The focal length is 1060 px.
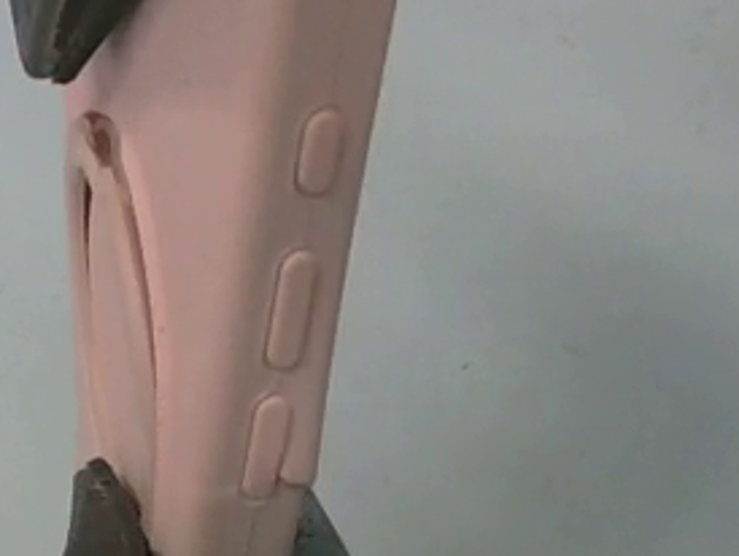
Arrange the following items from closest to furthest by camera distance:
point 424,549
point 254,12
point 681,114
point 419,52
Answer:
point 254,12, point 424,549, point 681,114, point 419,52

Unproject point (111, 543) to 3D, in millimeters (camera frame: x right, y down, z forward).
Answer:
(-28, 29, 110)

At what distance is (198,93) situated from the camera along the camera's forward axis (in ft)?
0.303

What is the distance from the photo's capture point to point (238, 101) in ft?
0.286

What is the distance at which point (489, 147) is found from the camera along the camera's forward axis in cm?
37.6

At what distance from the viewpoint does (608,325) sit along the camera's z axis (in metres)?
0.321

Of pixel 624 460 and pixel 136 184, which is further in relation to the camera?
pixel 624 460

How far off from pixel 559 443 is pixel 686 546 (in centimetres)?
4.7

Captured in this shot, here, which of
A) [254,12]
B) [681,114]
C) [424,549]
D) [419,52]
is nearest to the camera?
[254,12]

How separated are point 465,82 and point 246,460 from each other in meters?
0.314

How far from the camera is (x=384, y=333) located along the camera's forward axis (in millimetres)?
362

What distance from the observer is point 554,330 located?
12.95 inches

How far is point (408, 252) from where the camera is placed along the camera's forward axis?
0.373 metres

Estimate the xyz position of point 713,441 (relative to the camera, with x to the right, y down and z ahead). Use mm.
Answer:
(91, 44, 289)

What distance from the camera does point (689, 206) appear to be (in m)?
0.326

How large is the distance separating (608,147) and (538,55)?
0.172ft

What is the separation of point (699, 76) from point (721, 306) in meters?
0.080

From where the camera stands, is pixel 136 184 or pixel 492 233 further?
pixel 492 233

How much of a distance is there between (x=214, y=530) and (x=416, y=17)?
35.0 centimetres

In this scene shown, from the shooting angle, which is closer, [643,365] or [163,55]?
[163,55]

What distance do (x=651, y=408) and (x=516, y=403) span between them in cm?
4.1

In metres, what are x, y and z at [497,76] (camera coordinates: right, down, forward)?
(0.044, -0.071, 0.390)

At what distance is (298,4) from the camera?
8.2 centimetres
